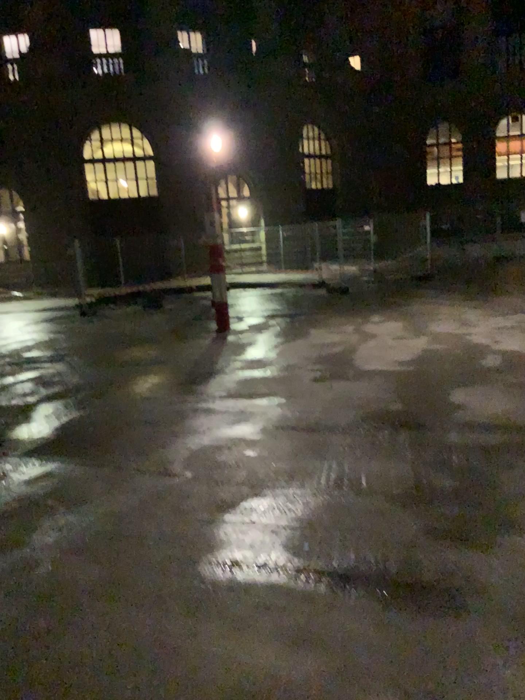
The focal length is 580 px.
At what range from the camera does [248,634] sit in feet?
6.88

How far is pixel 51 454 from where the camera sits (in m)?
4.25

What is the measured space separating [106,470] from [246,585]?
1.72 metres

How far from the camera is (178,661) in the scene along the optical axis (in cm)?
198

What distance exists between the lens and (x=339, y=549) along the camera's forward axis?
2.65 m

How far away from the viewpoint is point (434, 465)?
11.7 feet

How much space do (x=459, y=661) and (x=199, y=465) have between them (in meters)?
2.21

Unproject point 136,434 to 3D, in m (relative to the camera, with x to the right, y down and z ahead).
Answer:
(-0.98, 0.72, 4.57)

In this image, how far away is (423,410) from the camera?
4660 mm

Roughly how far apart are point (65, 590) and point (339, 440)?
2.20m

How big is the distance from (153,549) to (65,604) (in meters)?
0.49

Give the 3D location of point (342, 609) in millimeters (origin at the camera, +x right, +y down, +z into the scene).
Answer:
(304, 1012, 2205)

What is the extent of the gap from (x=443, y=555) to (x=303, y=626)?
30.5 inches

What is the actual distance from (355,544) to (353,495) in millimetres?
547

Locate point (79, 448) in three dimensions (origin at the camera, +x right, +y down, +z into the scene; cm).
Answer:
(-135, 79, 433)

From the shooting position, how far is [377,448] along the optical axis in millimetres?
3928

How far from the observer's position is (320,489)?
3.32 m

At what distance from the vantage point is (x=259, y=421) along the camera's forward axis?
470 cm
